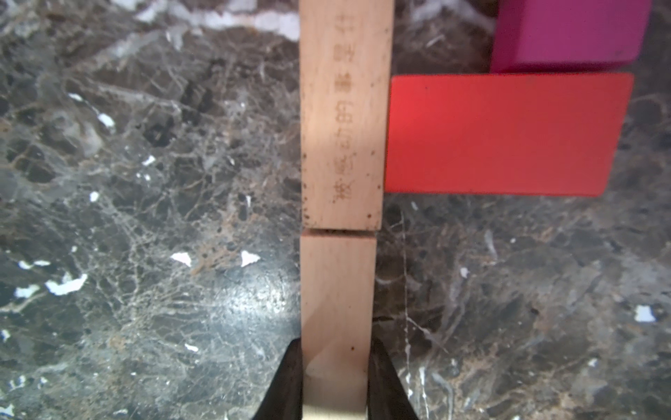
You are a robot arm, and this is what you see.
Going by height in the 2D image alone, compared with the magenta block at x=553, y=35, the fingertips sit lower.
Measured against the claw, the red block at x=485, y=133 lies right.
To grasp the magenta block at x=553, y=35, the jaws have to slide right.
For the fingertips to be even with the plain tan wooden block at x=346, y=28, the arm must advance 13 mm.
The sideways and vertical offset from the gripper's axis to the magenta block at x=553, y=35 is 54 mm right and 99 mm up.
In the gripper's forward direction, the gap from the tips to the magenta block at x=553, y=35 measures 9 mm.
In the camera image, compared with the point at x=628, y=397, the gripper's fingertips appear higher.
